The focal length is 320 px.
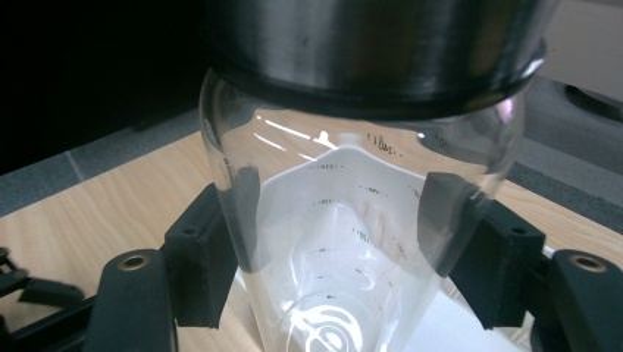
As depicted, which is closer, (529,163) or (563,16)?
(563,16)

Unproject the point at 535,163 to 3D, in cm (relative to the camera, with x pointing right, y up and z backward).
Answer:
(88.4, 4.8, -124.7)

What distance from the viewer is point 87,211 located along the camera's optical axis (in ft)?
1.147

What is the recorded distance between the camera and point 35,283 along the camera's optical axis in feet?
0.797

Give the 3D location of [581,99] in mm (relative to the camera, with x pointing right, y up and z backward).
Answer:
(1354, 385, -1588)

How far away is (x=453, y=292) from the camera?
0.268m

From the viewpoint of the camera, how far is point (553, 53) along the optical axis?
1.110m

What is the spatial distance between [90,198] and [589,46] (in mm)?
1426

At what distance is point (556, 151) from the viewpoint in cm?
129.7

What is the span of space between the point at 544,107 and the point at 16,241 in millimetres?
1918

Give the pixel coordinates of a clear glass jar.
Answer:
[353, 220]

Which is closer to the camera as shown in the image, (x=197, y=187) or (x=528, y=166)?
(x=197, y=187)

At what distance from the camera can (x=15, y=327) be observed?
0.818 feet

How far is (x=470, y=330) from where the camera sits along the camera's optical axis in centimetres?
24.6

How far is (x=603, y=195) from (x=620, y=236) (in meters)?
1.086

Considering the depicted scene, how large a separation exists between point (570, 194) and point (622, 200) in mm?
155

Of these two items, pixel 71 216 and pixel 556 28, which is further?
pixel 556 28

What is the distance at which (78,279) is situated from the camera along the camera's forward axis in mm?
290
